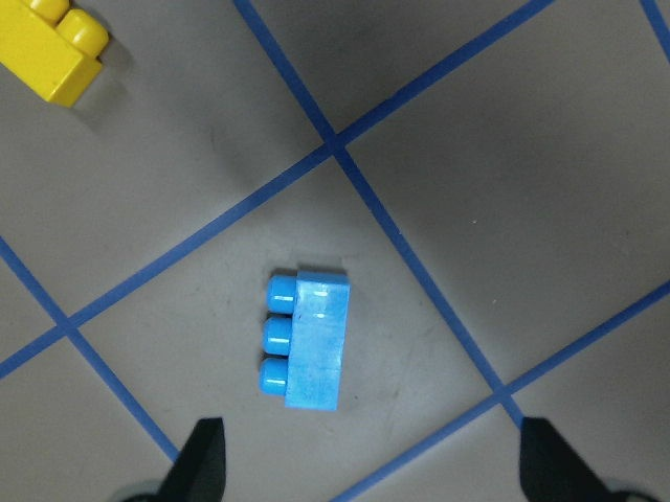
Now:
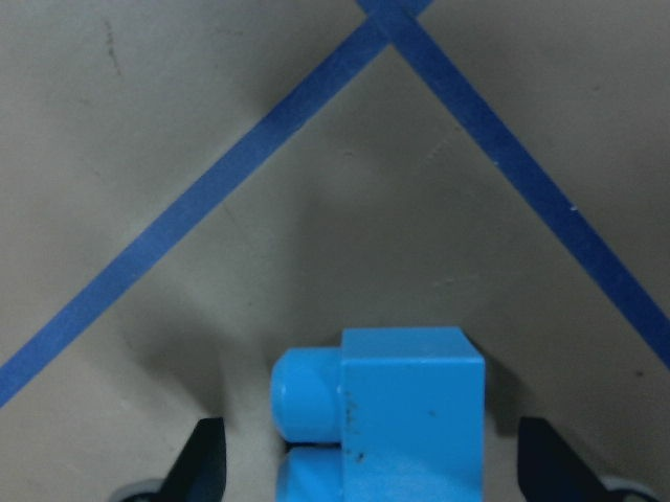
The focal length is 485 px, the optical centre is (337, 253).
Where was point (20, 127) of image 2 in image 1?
[166, 165]
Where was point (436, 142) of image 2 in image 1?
[346, 197]
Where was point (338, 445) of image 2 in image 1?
[291, 314]
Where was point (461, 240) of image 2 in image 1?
[352, 239]
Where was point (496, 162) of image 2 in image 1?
[370, 208]
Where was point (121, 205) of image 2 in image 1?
[207, 205]
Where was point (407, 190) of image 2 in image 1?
[332, 215]
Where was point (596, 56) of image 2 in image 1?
[415, 171]
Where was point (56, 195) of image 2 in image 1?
[178, 197]
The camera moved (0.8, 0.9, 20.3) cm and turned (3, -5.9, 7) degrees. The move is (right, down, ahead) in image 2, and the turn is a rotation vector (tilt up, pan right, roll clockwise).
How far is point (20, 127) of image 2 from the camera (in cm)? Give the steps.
Match in image 1: (166, 165)
Lens distortion: small
Without the rotation = (166, 165) rotated by (-3, 5.9, -7) degrees = (214, 211)
Shift in x = 214 - 20 = 194 px
Pixels from centre = 214 - 337 = -123 px
Depth = (focal length · move right - pixels from centre · move ahead) / shift = (485 · 0.8 - (-123) · 20.3) / 194 = (388 - (-2496.9)) / 194 = 2884.9 / 194 = 14.9 cm
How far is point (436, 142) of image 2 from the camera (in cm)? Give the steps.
Match in image 1: (346, 197)
Lens distortion: small
Without the rotation = (346, 197) rotated by (-3, 5.9, -7) degrees = (391, 219)
Shift in y = 219 - 142 = 77 px
Pixels from centre = 219 - 253 = -34 px
Depth = (focal length · move down - pixels from centre · move ahead) / shift = (485 · 0.9 - (-34) · 20.3) / 77 = (436.5 - (-690.2)) / 77 = 1126.7 / 77 = 14.6 cm
